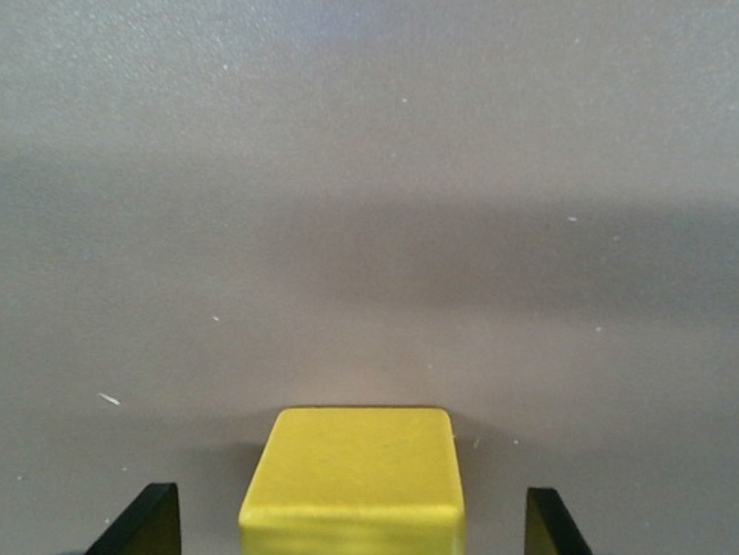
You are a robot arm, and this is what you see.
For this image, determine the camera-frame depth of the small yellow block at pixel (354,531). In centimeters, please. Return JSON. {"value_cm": 12.7}
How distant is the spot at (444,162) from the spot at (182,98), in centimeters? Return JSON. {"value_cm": 7.0}
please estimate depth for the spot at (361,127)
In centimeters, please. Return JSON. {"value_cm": 15.4}
